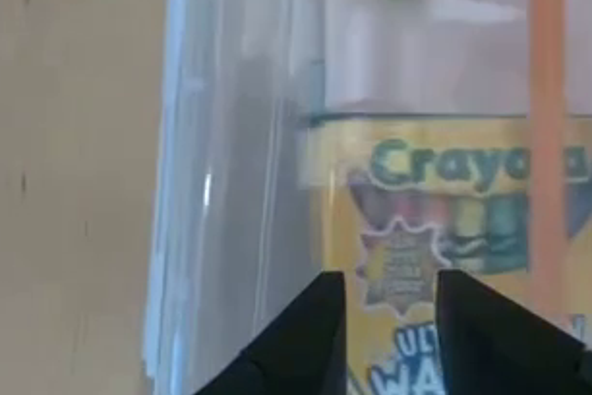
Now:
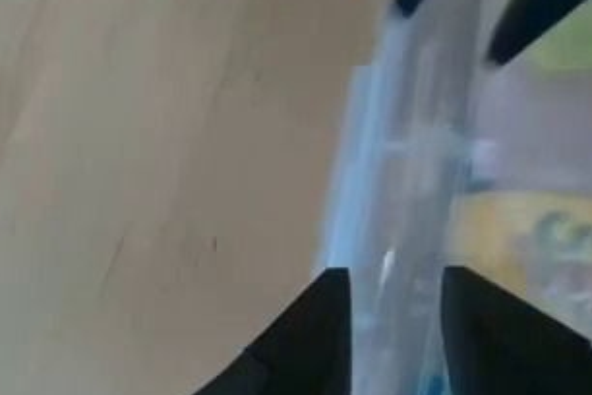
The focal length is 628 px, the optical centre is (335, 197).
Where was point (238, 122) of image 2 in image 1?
[26, 55]
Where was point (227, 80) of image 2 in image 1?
[2, 12]
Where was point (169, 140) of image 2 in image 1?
out of view
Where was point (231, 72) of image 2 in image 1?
[4, 3]
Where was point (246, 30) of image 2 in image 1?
out of view
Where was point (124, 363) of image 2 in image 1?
out of view
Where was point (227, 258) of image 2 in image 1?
[48, 196]
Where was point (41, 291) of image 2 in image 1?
out of view
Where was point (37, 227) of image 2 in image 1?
out of view
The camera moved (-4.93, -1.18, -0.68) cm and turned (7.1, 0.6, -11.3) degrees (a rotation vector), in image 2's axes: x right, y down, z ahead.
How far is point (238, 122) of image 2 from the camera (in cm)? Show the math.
Same point in image 1: (26, 55)
Lens distortion: small
With the camera's turn undone = (26, 55) rotated by (-7.1, -0.6, 11.3) degrees = (52, 77)
Disparity in x = 52 − 238 = -186 px
Pixels from centre = 52 − 335 = -283 px
Depth = (focal length × move right − pixels from centre × move ahead) ÷ disparity = (628 × (-4.93) − (-283) × (-0.68)) ÷ (-186) = (-3096.04 − 192.44) ÷ (-186) = -3288.48 ÷ (-186) = 17.7 cm
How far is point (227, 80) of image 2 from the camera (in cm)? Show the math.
Same point in image 1: (2, 12)
Lens distortion: small
With the camera's turn undone = (2, 12) rotated by (-7.1, -0.6, 11.3) degrees = (39, 33)
Disparity in x = 39 − 227 = -188 px
Pixels from centre = 39 − 335 = -296 px
Depth = (focal length × move right − pixels from centre × move ahead) ÷ disparity = (628 × (-4.93) − (-296) × (-0.68)) ÷ (-188) = (-3096.04 − 201.28) ÷ (-188) = -3297.32 ÷ (-188) = 17.5 cm
